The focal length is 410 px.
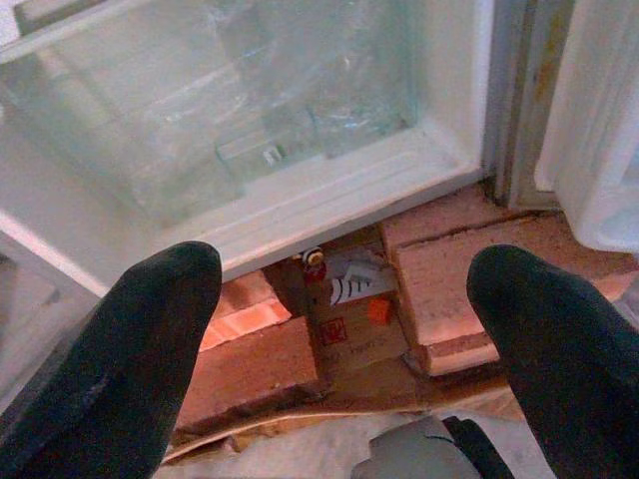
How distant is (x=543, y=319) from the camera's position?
2.95 inches

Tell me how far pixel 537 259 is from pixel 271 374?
1.594 ft

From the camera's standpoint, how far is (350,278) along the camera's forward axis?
64.8 cm

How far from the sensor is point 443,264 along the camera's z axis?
411mm

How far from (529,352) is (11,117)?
0.43 metres

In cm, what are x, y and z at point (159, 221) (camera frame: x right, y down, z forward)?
(-18.6, -2.2, 45.9)

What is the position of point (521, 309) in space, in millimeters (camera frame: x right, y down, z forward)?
(40, 14, 82)

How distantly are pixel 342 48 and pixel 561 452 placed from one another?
0.39 m

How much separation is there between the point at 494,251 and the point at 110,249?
419 mm

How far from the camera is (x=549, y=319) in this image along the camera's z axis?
0.07 meters

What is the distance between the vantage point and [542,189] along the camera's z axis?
35.5 centimetres

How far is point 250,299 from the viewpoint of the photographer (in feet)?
1.67

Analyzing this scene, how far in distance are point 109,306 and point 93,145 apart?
41.2 centimetres

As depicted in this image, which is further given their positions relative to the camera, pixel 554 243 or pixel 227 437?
pixel 227 437

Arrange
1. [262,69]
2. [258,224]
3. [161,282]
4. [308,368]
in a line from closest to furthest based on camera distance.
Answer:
1. [161,282]
2. [262,69]
3. [258,224]
4. [308,368]

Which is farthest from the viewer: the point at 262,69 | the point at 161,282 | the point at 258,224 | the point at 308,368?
the point at 308,368

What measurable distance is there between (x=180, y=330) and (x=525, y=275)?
0.07 metres

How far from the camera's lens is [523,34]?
27.6cm

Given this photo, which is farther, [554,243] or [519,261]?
[554,243]

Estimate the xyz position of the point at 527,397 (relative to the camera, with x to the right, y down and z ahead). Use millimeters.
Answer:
(41, 31, 81)

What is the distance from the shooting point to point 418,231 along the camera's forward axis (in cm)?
44.0

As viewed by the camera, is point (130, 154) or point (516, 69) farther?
point (130, 154)

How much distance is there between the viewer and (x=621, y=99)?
214mm
